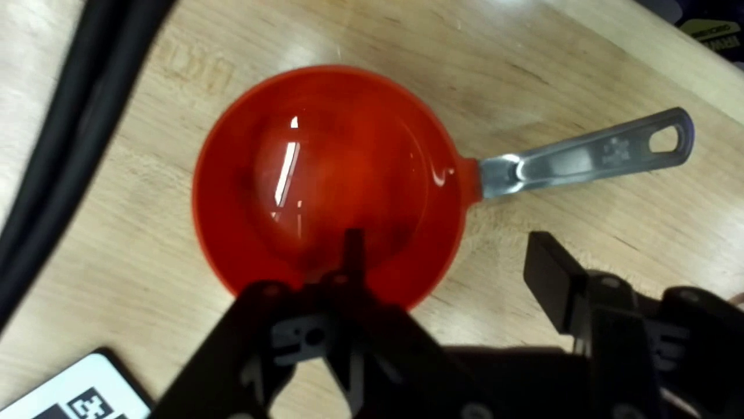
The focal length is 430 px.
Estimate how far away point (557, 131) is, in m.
0.186
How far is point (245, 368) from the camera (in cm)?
8.7
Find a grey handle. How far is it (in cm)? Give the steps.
Pixel: (608, 153)
Edges: (482, 189), (693, 132)
Span in the image = √((693 − 482)² + (189 − 132)²) = 219 px
Actual span ≈ 7.1 cm
Depth = focal length × actual span ÷ span in the image = 430 × 7.1 ÷ 219 = 13.9 cm
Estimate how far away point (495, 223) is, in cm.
19.6
